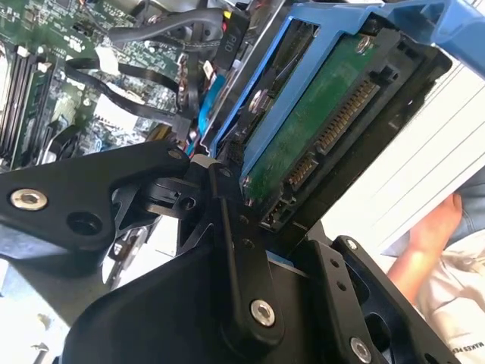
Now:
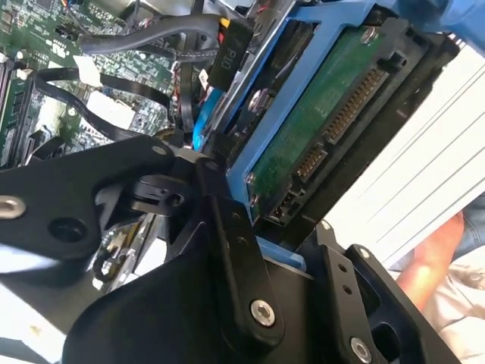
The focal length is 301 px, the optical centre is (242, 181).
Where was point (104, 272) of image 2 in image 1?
[116, 253]
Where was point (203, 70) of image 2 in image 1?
[207, 61]
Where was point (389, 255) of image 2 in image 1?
[383, 240]
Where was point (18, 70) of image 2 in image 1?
[39, 64]
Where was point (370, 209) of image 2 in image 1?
[365, 194]
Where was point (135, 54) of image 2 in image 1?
[144, 48]
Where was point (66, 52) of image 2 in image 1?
[82, 47]
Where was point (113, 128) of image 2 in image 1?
[134, 106]
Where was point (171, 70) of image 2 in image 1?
[178, 63]
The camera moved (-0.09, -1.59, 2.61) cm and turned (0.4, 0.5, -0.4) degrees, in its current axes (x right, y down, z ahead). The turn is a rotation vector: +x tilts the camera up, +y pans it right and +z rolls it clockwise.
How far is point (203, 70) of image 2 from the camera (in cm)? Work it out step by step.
Match in image 1: (207, 61)
Lens distortion: small
Without the rotation = (207, 61) rotated by (-0.4, -0.5, 0.4) degrees = (205, 63)
Disparity in y = 63 - 70 = -7 px, too small to triangulate
Depth ~ 25.0 cm
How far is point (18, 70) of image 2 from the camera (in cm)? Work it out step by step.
Match in image 1: (39, 64)
Lens distortion: small
Without the rotation = (39, 64) rotated by (-0.4, -0.5, 0.4) degrees = (37, 64)
Disparity in x = 37 - 18 = 19 px
Pixels from centre = 37 - 242 = -205 px
Depth = (focal length * move right - pixels from centre * move ahead) / disparity = (301 * (-0.09) - (-205) * 2.61) / 19 = (-27.09 - (-535.05)) / 19 = 507.96 / 19 = 26.7 cm
